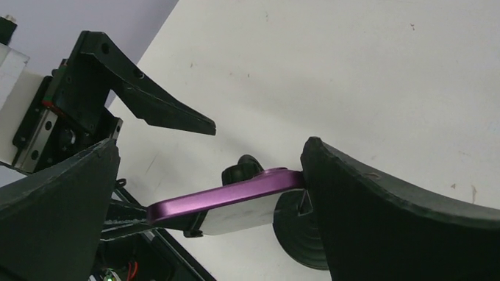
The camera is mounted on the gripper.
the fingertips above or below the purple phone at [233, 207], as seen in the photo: above
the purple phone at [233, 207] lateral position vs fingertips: 0.010 m right
